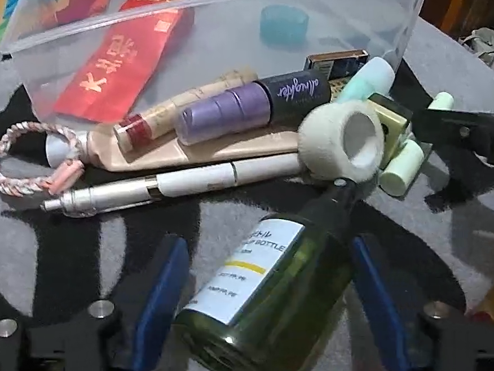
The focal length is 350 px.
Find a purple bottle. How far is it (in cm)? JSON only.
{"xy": [254, 105], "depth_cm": 16.9}
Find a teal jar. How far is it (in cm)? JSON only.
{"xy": [285, 23], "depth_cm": 18.5}
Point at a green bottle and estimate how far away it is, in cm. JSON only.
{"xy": [270, 297], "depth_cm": 9.5}
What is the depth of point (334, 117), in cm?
15.5
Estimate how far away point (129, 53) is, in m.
0.155
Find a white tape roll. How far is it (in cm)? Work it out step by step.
Location: (344, 139)
Edges: (298, 141), (383, 141)
Size in pixels = 383 - 298 = 85 px
Physical size ≈ 4.2 cm
Distance from the camera = focal length × physical size / size in pixels = 350 × 4.2 / 85 = 17.3 cm
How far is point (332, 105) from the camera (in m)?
0.164
